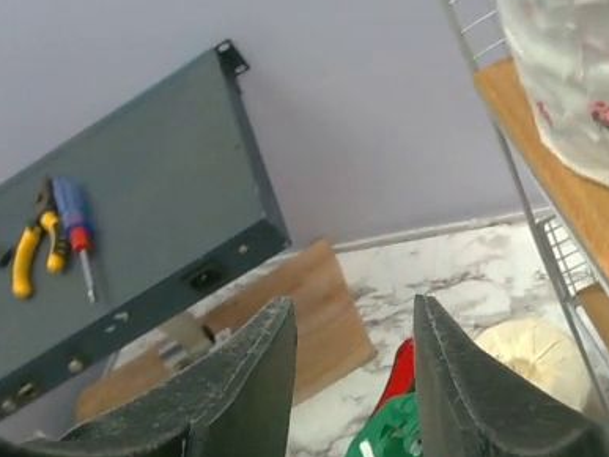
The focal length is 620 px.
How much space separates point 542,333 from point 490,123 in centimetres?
27.0

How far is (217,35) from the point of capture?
67.7 centimetres

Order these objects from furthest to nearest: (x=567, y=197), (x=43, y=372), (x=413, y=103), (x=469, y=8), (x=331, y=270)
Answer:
(x=331, y=270)
(x=413, y=103)
(x=469, y=8)
(x=43, y=372)
(x=567, y=197)

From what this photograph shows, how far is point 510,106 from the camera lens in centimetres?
22.4

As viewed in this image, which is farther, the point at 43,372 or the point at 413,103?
the point at 413,103

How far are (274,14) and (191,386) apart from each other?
600 mm

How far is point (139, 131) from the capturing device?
652 mm

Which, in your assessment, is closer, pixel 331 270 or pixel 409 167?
pixel 409 167

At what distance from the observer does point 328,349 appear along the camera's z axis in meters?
0.751

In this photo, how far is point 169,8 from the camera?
0.667 meters

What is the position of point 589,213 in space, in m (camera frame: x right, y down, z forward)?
(0.085, -0.005, 0.177)

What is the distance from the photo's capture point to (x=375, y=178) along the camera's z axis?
77.8cm

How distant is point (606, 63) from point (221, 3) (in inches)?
22.23

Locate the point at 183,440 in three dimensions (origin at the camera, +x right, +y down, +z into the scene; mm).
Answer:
(-13, 24, 71)

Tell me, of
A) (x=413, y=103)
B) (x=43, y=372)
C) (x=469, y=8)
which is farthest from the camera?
(x=413, y=103)

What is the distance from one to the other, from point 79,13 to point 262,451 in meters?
0.698

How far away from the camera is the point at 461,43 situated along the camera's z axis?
24.1cm

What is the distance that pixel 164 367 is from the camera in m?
0.884

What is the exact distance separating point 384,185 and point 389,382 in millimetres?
251

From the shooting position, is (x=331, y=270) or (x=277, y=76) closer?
(x=277, y=76)

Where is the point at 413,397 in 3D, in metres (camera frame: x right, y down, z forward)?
(0.093, 0.145, 0.521)

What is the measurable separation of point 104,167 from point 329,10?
0.902 ft

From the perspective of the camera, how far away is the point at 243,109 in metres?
0.623
